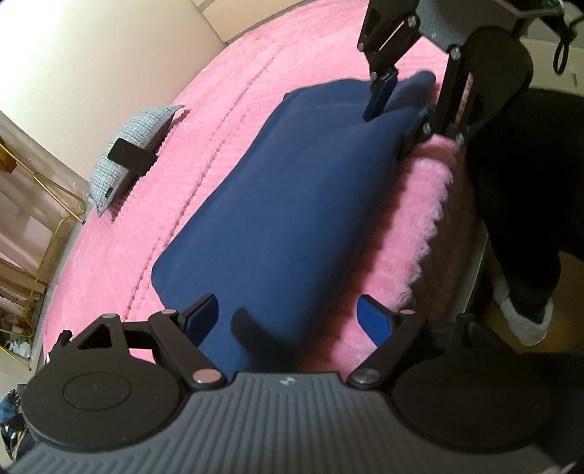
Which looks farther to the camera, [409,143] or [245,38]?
[245,38]

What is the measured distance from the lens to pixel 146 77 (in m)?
1.182

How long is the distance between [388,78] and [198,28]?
1.719 meters

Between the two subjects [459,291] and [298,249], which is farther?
[459,291]

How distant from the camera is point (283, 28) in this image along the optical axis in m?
0.791

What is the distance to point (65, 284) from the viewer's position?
0.864 meters

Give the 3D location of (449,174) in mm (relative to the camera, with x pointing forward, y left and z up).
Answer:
(186, -129, 49)

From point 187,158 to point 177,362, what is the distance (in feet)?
1.841

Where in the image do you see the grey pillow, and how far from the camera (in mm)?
(135, 132), 729 mm

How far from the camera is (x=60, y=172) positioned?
1.240 meters

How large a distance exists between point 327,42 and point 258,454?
0.653 metres

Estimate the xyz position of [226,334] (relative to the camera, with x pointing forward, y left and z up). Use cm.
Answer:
(17.5, 4.2, -6.7)

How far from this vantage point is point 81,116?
101.5 centimetres

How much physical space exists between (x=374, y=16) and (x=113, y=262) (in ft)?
2.166

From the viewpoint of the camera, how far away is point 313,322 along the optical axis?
0.542ft

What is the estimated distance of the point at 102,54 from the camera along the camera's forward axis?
3.136 feet

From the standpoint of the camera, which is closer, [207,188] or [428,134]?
[428,134]

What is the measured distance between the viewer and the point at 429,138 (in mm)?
183
